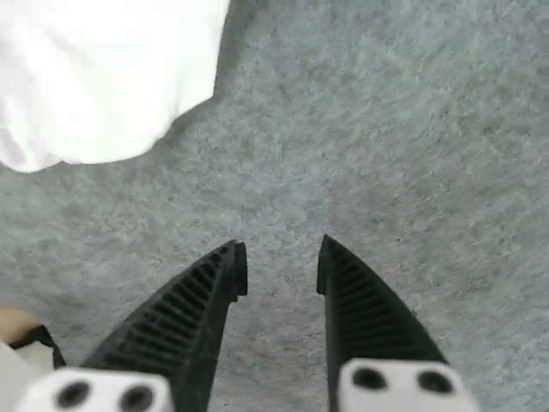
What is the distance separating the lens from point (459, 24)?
16.4cm

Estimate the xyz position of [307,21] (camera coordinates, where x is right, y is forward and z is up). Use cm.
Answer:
(1.5, 15.8, 7.2)

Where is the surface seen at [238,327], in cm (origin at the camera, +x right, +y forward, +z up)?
(-1.7, 21.1, -6.8)

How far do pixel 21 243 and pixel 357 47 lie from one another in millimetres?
173

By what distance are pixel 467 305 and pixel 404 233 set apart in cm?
6.6

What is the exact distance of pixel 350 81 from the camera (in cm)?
16.8

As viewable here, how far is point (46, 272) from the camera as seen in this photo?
18.7 cm

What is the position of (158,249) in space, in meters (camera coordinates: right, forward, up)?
(-0.054, 0.189, -0.023)

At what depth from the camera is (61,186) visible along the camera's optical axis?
0.173 m

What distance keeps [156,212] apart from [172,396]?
11.8cm

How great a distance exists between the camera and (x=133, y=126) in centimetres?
16.5

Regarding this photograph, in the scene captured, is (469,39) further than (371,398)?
Yes

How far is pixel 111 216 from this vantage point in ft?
0.592

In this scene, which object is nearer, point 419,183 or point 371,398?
point 371,398

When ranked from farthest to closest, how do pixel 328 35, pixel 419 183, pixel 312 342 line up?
1. pixel 312 342
2. pixel 419 183
3. pixel 328 35

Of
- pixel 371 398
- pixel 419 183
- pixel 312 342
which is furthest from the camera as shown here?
pixel 312 342

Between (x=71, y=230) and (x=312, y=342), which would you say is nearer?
(x=71, y=230)

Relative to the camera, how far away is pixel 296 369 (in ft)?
0.744

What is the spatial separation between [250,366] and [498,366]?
15.6 cm

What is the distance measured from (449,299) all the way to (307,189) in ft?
0.358

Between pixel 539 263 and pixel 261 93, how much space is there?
18.1cm

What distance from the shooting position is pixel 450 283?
21.5cm

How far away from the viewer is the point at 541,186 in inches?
7.81
